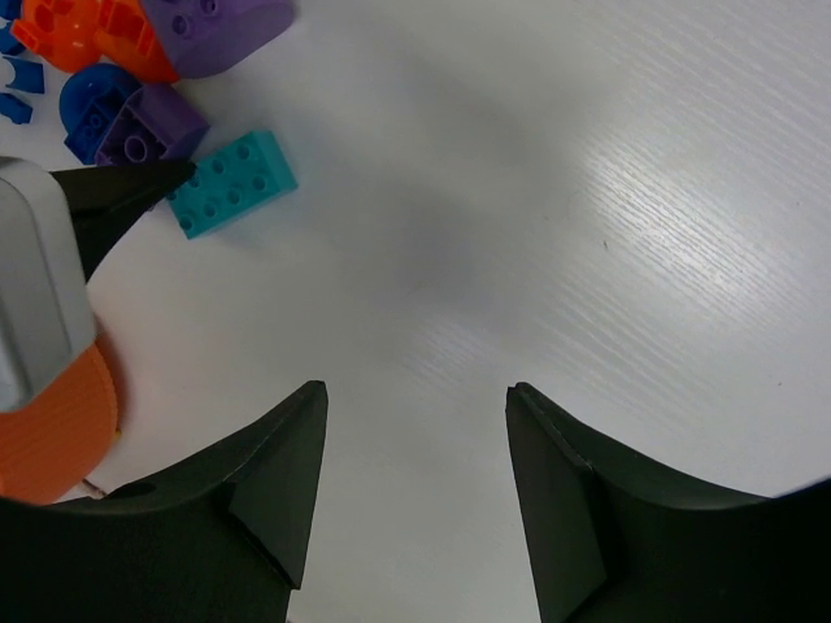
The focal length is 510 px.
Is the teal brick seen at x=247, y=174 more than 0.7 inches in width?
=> yes
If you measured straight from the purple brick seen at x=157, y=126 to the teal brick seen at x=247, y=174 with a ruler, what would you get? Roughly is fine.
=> 2 inches
